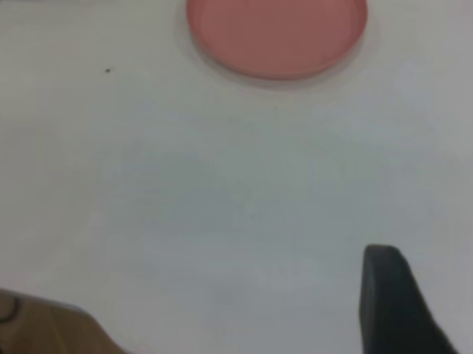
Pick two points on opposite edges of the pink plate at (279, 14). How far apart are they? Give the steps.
Physical size ≈ 20.1 cm
Edge pixels: (187, 13), (367, 13)
Size in pixels = 367 - 187 = 180 px
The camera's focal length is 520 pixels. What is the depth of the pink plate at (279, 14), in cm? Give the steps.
Depth = focal length · physical size / size in pixels = 520 · 20.1 / 180 = 58.1 cm
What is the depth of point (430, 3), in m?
0.609
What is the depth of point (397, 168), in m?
0.493
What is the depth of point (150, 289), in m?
0.432
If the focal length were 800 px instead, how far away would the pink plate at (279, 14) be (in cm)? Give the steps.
Depth = focal length · physical size / size in pixels = 800 · 20.1 / 180 = 89.3 cm
